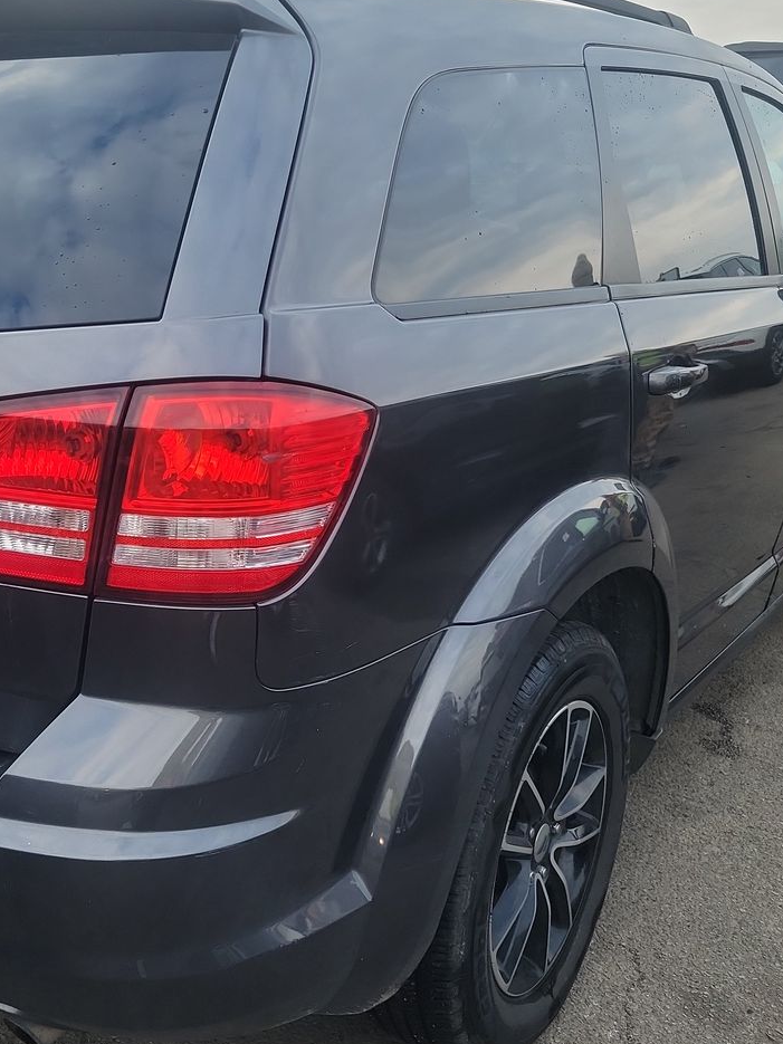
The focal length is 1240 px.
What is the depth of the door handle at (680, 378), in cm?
191.2
